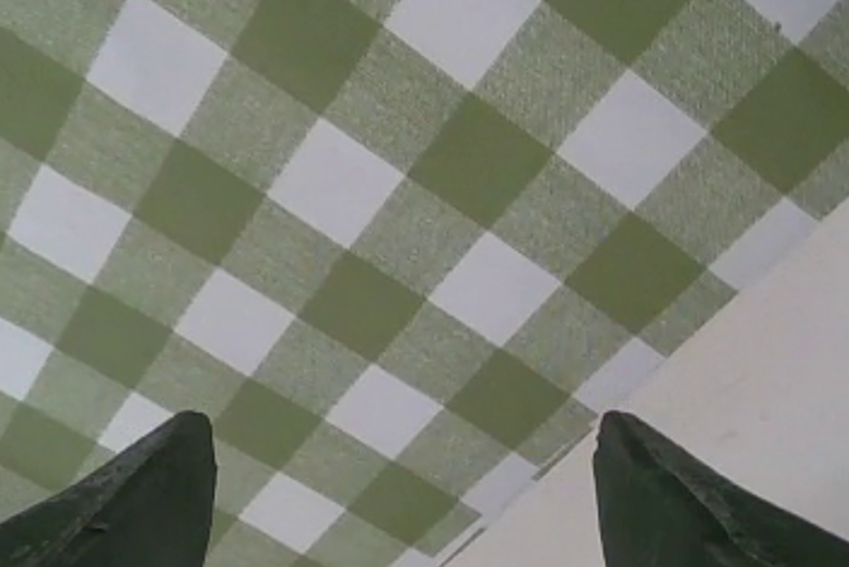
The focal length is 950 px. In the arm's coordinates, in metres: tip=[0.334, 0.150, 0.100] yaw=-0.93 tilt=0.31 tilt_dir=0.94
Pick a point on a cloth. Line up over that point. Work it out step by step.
Cloth: at (235, 54)
Spot straight below the gripper: (437, 185)
Gap right in the picture ≈ -0.044 m
Gap up in the picture ≈ 0.031 m
Picture right, in the arm's axes = (cos(yaw), sin(yaw)) = (cos(-0.93), sin(-0.93)) = (0.598, -0.802)
Picture up, in the arm's axes = (-sin(yaw), cos(yaw)) = (0.802, 0.598)
Move = gap right · picture right + gap up · picture up = -0.044 · (0.598, -0.802) + 0.031 · (0.802, 0.598) = (-0.001, 0.054) m
Goal = tip + move = (0.334, 0.150) + (-0.001, 0.054) = (0.333, 0.204) m
Distance to move = √((-0.001)² + 0.054²) = 0.054 m
Lined up to begin with (within 0.02 m)? 0.054 ≥ 0.02, so no
